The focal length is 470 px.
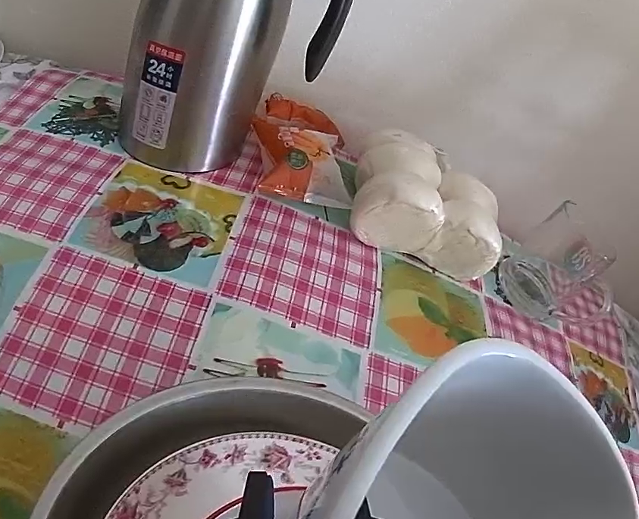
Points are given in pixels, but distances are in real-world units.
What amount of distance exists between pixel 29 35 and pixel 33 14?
31 mm

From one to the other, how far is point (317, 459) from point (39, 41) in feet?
1.924

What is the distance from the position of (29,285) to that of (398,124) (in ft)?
1.394

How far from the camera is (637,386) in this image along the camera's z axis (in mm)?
482

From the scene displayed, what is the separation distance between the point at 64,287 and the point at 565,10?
53.9 cm

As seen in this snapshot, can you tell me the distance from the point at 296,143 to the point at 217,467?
0.986 feet

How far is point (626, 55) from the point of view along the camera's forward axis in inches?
16.28

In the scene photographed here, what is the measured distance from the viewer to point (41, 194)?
32.9cm

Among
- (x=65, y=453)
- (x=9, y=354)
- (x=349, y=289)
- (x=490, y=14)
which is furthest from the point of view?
(x=490, y=14)

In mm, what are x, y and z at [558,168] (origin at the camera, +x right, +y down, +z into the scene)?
(299, -129, 532)

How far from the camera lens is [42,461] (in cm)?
20.6

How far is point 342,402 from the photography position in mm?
245

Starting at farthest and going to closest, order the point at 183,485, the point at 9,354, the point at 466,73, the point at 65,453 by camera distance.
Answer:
the point at 466,73 → the point at 9,354 → the point at 65,453 → the point at 183,485

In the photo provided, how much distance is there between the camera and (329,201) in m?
0.429

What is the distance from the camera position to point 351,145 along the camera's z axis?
558mm

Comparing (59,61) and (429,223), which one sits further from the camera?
(59,61)

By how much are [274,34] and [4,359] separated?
31.6 centimetres

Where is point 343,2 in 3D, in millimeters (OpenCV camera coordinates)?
(19, -196, 312)

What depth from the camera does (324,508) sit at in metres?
0.078

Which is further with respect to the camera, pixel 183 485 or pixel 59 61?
pixel 59 61

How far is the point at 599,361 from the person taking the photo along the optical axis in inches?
18.57

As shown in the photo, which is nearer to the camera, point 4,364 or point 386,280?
point 4,364

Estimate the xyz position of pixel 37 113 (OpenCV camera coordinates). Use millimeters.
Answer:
(-280, -167, 400)
